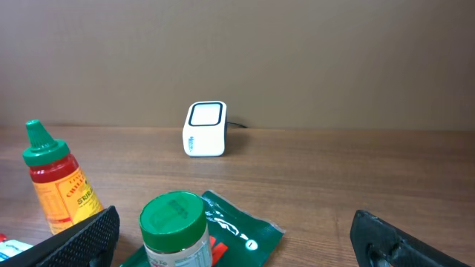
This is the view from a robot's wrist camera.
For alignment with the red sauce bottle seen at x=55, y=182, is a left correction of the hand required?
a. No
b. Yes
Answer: b
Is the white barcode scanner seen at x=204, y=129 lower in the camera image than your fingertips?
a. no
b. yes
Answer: a
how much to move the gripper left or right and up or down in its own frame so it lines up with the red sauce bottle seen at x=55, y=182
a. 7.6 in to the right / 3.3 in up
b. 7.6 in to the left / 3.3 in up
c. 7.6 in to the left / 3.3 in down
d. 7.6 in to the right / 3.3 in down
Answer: c
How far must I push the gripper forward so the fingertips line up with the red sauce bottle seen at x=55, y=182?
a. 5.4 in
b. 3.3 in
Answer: a
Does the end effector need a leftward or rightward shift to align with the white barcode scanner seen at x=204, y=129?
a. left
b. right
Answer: a
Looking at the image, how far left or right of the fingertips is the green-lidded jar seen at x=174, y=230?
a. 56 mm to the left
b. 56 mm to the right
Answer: a
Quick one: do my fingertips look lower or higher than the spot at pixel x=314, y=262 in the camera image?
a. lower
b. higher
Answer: b
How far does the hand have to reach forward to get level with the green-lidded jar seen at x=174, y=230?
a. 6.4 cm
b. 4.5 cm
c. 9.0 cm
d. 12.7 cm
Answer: c
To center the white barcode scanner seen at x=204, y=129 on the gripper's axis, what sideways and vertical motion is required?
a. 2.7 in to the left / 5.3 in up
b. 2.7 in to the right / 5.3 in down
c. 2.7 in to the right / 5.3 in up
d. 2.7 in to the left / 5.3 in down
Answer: d
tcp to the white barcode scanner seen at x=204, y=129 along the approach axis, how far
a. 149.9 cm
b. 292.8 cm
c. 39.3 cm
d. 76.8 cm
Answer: c
